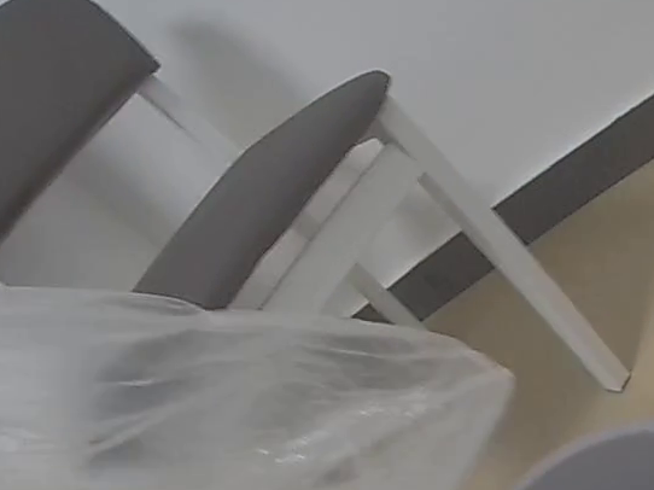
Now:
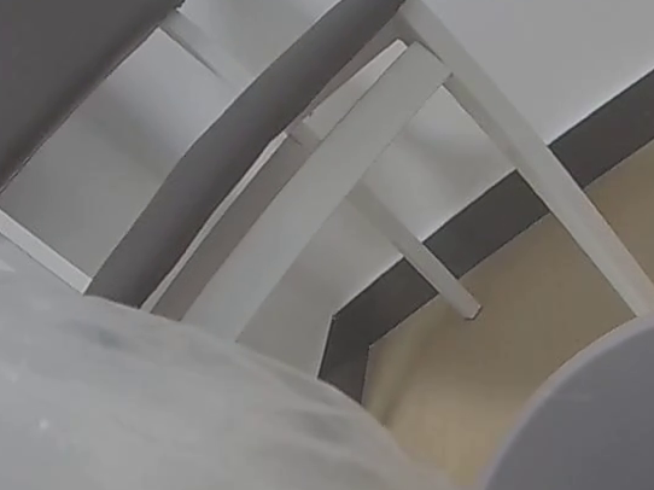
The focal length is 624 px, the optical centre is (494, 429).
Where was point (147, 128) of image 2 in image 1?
[134, 190]
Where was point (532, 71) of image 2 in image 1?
[486, 137]
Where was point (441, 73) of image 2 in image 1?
[414, 171]
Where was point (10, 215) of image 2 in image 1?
[0, 281]
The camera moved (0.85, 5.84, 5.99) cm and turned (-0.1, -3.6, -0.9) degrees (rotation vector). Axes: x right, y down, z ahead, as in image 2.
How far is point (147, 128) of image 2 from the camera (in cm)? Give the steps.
Same point in image 1: (134, 190)
Lens distortion: too large to triangulate
Depth by eye ~ 82.5 cm
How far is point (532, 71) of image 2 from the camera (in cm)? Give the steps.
Same point in image 1: (486, 137)
Lens distortion: too large to triangulate
Depth by eye ~ 82.0 cm
